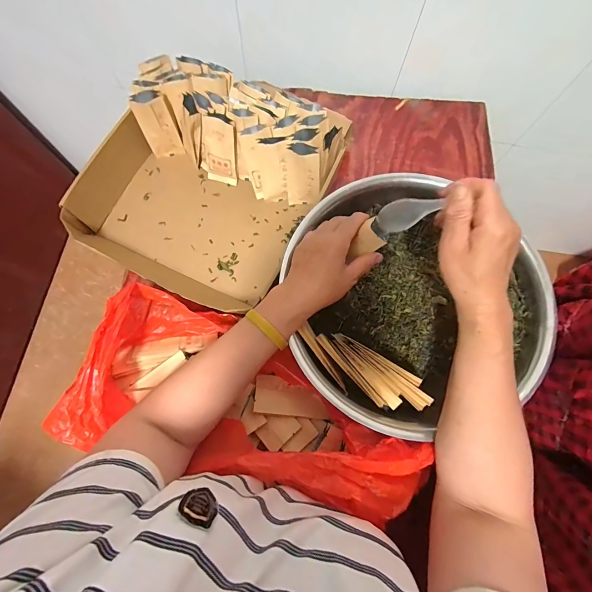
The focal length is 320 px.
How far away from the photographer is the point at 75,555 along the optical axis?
191 mm

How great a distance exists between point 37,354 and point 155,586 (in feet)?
3.45

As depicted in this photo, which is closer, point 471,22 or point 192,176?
point 192,176

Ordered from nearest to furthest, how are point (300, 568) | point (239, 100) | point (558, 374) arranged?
point (300, 568)
point (558, 374)
point (239, 100)

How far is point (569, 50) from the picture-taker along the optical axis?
1.943ft

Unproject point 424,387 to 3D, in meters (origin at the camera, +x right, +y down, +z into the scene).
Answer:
(0.169, 0.120, 0.417)

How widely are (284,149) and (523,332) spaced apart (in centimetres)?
39.8

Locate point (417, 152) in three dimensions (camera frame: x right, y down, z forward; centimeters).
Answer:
(21.4, -25.2, 56.0)

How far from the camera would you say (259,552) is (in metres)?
0.24

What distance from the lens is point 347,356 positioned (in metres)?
0.41

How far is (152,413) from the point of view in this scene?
32.7 cm

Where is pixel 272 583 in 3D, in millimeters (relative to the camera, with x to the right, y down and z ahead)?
(-17, 208, 230)

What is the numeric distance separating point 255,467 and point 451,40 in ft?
2.75

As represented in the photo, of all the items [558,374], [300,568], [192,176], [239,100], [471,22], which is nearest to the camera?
[300,568]

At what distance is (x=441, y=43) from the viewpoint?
64.6 centimetres

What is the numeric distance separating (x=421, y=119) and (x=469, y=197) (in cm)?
37.9

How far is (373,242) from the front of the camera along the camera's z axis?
14.82 inches

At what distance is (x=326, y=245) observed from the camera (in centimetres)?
34.3

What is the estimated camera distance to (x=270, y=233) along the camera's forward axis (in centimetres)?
52.1

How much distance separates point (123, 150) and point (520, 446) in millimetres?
642

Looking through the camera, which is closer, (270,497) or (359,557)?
(359,557)

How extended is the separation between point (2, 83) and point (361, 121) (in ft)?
3.08

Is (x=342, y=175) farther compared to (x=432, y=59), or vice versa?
(x=432, y=59)
